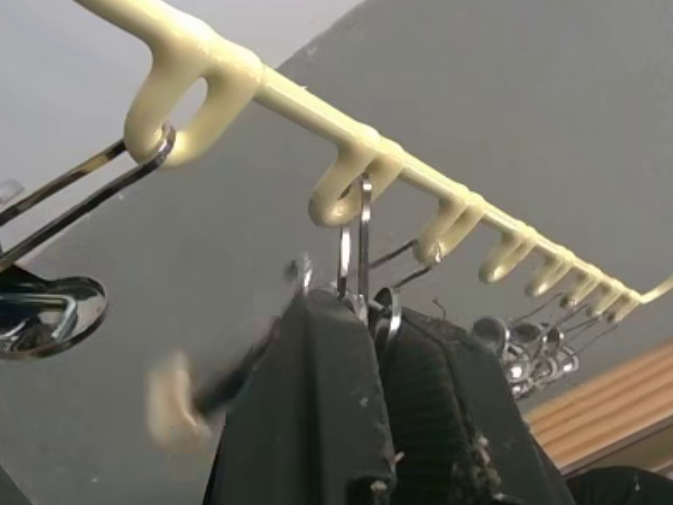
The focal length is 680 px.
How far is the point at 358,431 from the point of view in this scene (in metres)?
0.065

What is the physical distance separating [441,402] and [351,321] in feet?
0.046

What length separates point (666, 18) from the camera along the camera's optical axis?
76.4cm

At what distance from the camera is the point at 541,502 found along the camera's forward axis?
0.205 ft

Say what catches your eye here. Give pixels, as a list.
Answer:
- metal clip (355, 245)

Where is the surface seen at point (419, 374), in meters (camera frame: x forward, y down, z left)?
(0.079, 0.014, -0.010)

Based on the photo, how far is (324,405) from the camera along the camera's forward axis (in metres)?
0.066

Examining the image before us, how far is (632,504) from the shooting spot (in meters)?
0.882

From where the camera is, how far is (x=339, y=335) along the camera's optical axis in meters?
0.076

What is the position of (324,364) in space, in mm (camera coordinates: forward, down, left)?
(71, 12, 1)

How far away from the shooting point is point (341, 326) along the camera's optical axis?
7.8cm

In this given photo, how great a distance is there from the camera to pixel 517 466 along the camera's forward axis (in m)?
0.066
